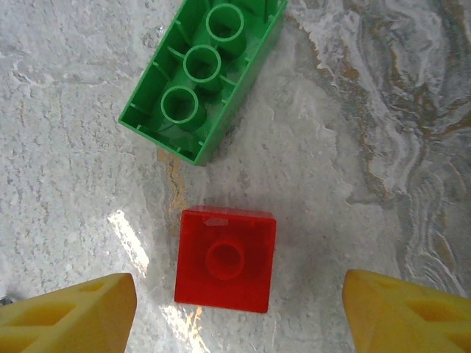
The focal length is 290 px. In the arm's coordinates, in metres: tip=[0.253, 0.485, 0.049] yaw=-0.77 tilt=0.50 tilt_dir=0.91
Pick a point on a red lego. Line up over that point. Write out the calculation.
Red lego: pixel (226, 259)
Going straight down, the gripper lands at: (240, 282)
Offset right in the picture ≈ -0.005 m
Offset up in the picture ≈ 0.008 m
Picture right, in the arm's axes = (cos(yaw), sin(yaw)) = (cos(-0.77), sin(-0.77)) = (0.718, -0.696)
Picture up, in the arm's axes = (-sin(yaw), cos(yaw)) = (0.696, 0.718)
Move = offset right * picture right + offset up * picture up = -0.005 * (0.718, -0.696) + 0.008 * (0.696, 0.718) = (0.002, 0.009) m
New position = tip + move = (0.253, 0.485) + (0.002, 0.009) = (0.255, 0.494) m
Distance to move = sqrt(0.002^2 + 0.009^2) = 0.009 m
Lined up before moving (within 0.02 m)? 0.009 < 0.02, so yes
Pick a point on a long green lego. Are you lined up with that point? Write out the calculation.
Long green lego: pixel (202, 81)
Going straight down, the gripper lands at: (240, 282)
Offset right in the picture ≈ -0.012 m
Offset up in the picture ≈ 0.068 m
Picture right, in the arm's axes = (cos(yaw), sin(yaw)) = (cos(-0.77), sin(-0.77)) = (0.718, -0.696)
Picture up, in the arm's axes = (-sin(yaw), cos(yaw)) = (0.696, 0.718)
Move = offset right * picture right + offset up * picture up = -0.012 * (0.718, -0.696) + 0.068 * (0.696, 0.718) = (0.039, 0.057) m
New position = tip + move = (0.253, 0.485) + (0.039, 0.057) = (0.292, 0.542) m
Distance to move = sqrt(0.039^2 + 0.057^2) = 0.069 m
Lined up (within 0.02 m)? 0.069 >= 0.02, so no
